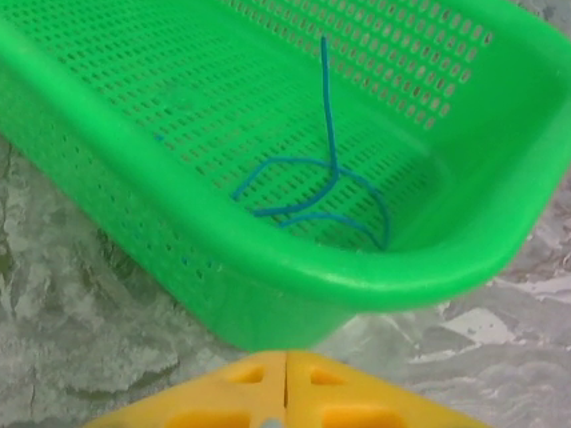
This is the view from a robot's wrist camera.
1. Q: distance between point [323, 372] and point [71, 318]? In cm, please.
Close to 14.7 centimetres.
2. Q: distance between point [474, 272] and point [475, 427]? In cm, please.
Close to 6.9 centimetres.
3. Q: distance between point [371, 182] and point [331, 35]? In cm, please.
Close to 11.9 centimetres.
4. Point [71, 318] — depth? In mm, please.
200 millimetres or so.
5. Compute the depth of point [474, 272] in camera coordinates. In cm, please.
It's roughly 13.1 centimetres from the lens.
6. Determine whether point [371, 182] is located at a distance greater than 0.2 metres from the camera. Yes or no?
yes
